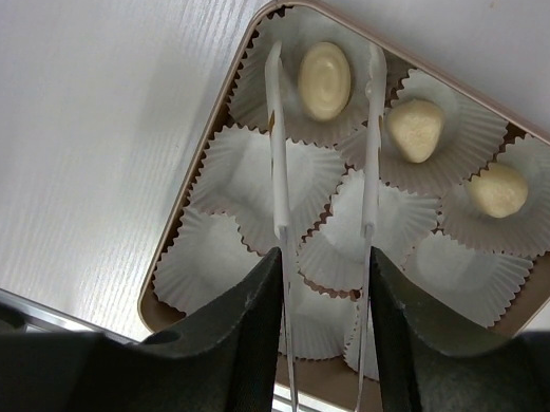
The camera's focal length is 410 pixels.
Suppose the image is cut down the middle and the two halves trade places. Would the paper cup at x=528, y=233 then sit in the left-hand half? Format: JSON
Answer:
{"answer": "yes"}
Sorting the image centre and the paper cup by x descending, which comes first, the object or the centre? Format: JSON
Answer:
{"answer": "the object"}
